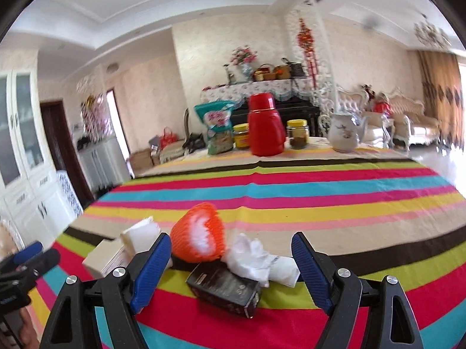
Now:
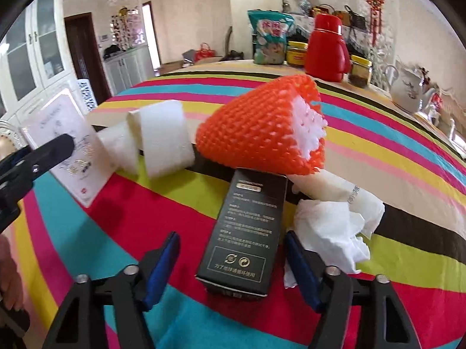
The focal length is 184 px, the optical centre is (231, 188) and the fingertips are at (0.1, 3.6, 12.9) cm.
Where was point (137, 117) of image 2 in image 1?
[128, 237]
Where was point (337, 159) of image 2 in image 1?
[272, 236]
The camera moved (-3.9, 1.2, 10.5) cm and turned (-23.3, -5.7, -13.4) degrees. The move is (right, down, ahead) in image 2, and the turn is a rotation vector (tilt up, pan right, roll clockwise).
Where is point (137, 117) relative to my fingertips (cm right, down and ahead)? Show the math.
Match in image 1: (128, 237)
Lens distortion: too large to triangulate
Estimated depth: about 18.0 cm
Right of the camera: about -10.9 cm
Down from the camera: about -8.3 cm
Offset = (right, down, depth) - fingertips = (-10.9, -8.3, 18.0) - (0.1, 3.6, 12.9) = (-11.0, -11.9, 5.1) cm
Would closing now pinch that exact spot? no
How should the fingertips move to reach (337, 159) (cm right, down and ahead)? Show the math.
Match in image 1: (272, 236)
Lens distortion: too large to triangulate
Estimated depth: about 19.6 cm
Right of the camera: about 13.0 cm
Down from the camera: about -3.7 cm
Offset = (right, down, depth) - fingertips = (13.0, -3.7, 19.6) - (0.1, 3.6, 12.9) = (12.9, -7.3, 6.7) cm
Would closing now pinch that exact spot? no
